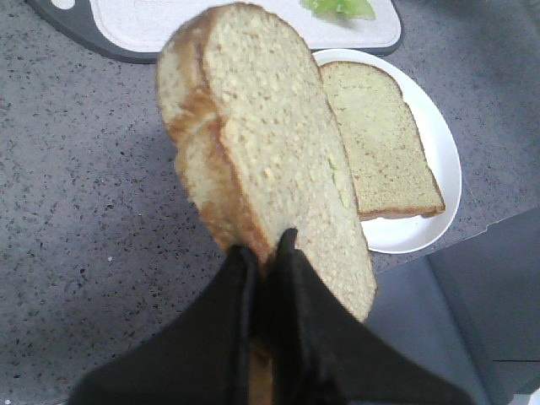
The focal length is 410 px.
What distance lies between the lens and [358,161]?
30.9cm

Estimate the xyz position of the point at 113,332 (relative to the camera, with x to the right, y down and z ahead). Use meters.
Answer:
(-0.090, 0.084, 0.237)

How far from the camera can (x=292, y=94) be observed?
0.514 ft

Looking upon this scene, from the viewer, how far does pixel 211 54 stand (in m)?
0.117

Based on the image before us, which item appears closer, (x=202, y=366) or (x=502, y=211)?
(x=202, y=366)

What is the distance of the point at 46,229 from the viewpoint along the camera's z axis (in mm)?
242

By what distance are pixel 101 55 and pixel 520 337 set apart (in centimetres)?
129.1

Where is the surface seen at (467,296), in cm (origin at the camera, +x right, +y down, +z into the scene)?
(59.2, 34.1, 126.0)

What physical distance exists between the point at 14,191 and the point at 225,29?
0.186m

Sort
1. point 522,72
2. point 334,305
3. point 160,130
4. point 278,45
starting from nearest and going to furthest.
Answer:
point 334,305, point 278,45, point 160,130, point 522,72

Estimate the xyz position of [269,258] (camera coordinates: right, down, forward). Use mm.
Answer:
(0, 21, 117)

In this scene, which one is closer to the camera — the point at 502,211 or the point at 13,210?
the point at 13,210

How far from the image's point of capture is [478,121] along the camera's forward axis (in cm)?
44.1

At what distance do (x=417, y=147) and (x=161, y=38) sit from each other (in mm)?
225

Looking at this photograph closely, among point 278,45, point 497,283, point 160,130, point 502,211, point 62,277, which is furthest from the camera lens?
point 497,283

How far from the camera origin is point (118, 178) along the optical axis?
0.270m

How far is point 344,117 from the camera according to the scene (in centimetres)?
32.2

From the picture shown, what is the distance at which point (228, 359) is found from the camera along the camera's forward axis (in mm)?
64

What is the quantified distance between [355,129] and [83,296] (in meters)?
0.218

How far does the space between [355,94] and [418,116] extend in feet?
0.286

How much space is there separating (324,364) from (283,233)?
0.213 ft

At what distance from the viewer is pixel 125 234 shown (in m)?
0.259
